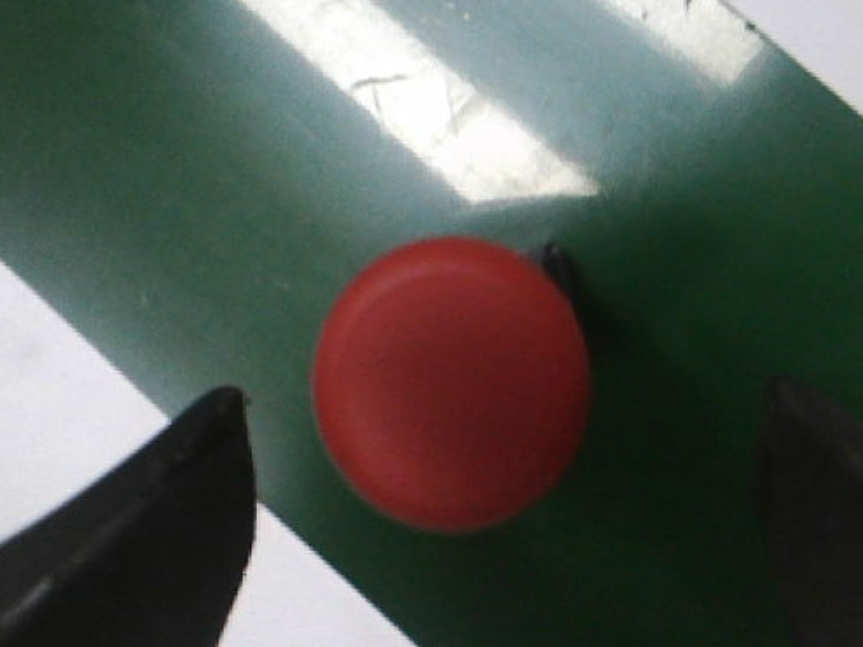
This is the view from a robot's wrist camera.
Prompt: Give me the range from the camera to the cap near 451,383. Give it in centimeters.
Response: 10.8 centimetres

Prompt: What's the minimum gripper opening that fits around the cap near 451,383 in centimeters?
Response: 3.7 centimetres

